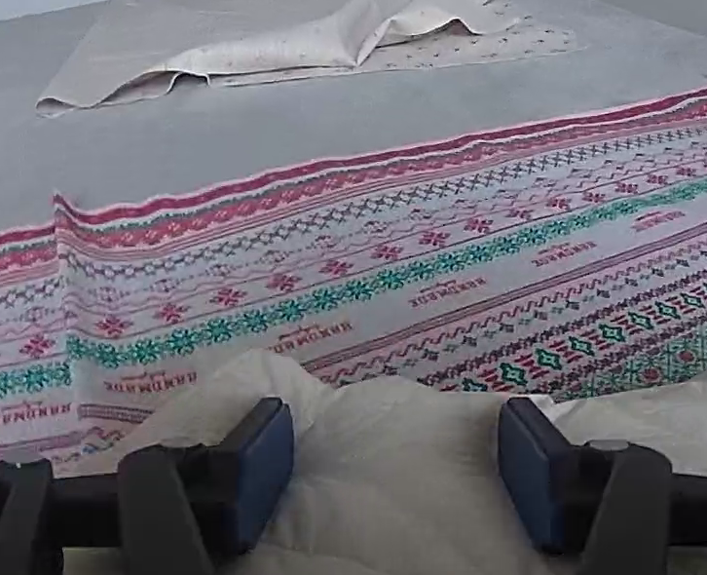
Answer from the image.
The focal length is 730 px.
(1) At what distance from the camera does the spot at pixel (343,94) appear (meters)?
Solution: 0.597
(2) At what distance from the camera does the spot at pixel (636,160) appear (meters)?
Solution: 0.457
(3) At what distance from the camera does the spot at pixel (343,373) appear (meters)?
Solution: 0.288
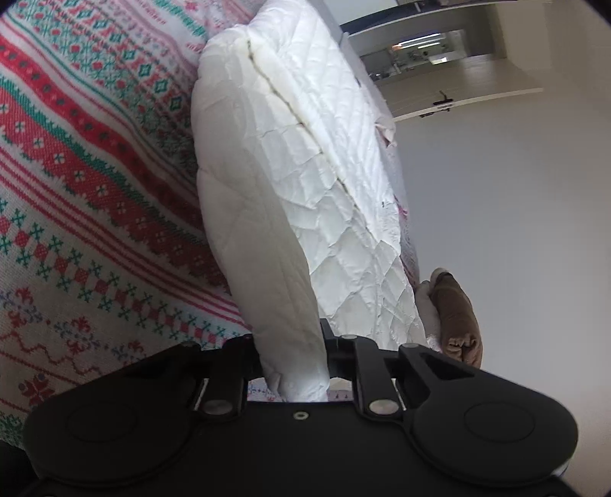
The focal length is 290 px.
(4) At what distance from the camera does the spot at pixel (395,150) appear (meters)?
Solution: 1.266
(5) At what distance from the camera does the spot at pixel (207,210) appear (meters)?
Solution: 0.100
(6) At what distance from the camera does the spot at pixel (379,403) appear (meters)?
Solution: 0.061
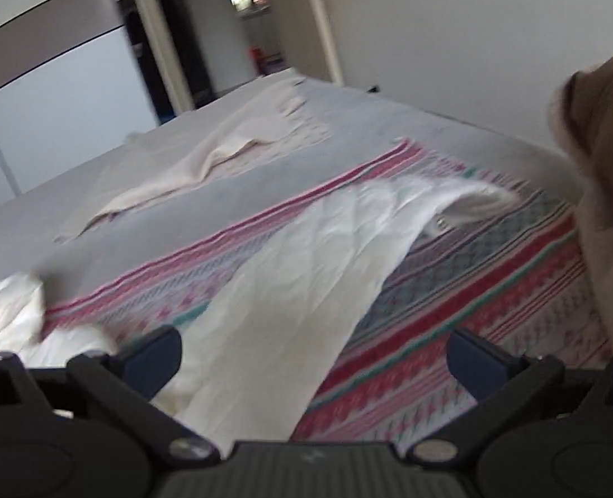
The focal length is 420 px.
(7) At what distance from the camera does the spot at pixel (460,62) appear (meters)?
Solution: 1.225
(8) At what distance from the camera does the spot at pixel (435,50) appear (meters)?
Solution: 1.303
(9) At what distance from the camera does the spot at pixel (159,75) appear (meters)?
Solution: 1.865
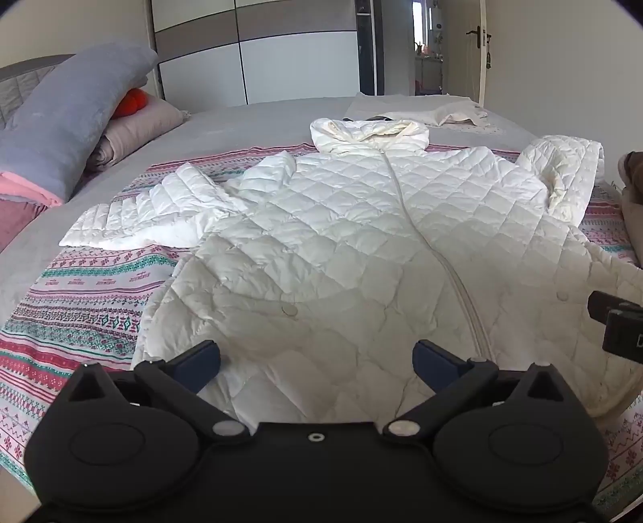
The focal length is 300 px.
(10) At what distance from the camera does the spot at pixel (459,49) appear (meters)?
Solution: 1.710
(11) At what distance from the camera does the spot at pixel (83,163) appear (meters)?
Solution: 0.685
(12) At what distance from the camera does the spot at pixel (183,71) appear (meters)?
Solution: 1.826
